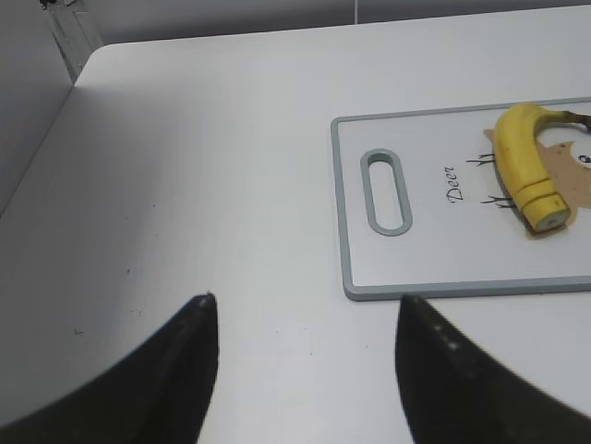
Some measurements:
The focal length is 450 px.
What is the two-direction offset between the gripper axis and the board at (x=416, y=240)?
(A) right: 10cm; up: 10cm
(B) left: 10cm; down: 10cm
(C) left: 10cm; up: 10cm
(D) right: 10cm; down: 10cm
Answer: D
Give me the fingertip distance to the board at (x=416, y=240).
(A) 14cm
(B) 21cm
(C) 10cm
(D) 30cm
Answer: D
